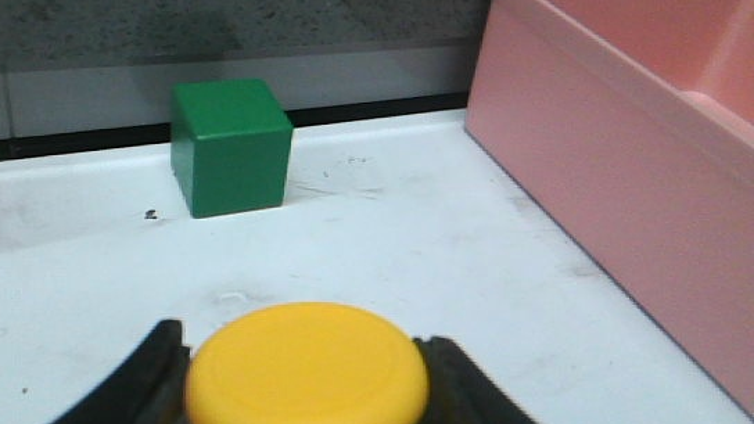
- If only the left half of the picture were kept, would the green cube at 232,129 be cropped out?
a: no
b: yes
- a
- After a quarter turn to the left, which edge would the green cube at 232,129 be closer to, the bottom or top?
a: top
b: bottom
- b
